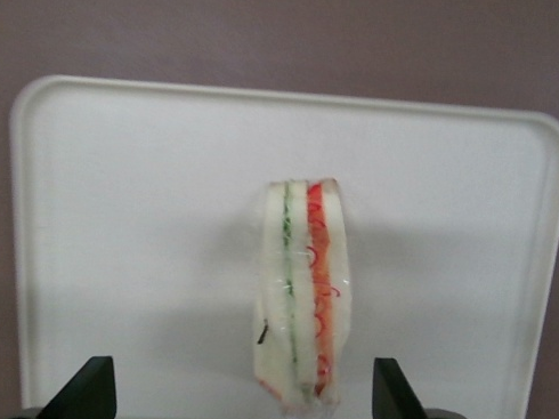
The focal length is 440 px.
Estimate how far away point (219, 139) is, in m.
0.300
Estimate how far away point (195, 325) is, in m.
0.323
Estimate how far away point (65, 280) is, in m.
0.313
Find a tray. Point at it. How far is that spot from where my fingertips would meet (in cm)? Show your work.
Where the fingertips would meet: at (247, 364), depth ≈ 16.3 cm
Tray: at (142, 177), depth ≈ 30.3 cm
Forward = object depth − fingertip depth = 30.3 − 16.3 = 14.0 cm
Right of the fingertips ≈ -8.3 cm
Down from the fingertips ≈ -8.3 cm
Total distance = √(forward² + right² + down²) = √(14.0² + (-8.3)² + (-8.3)²) = 18.3 cm
